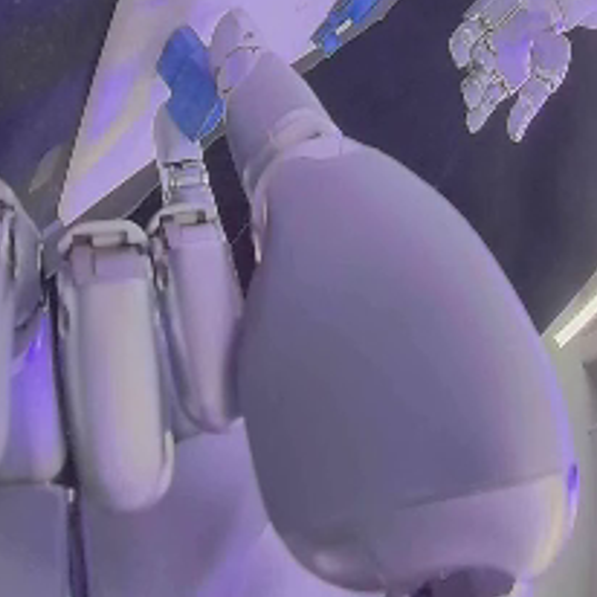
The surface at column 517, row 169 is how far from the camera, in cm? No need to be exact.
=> 106 cm
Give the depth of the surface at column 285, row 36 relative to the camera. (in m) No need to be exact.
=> 0.21 m
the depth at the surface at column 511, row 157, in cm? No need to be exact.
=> 104 cm
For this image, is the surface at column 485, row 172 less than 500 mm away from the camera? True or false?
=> False
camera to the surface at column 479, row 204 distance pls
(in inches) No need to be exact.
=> 43 in
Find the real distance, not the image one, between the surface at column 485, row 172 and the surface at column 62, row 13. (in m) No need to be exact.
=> 1.20 m
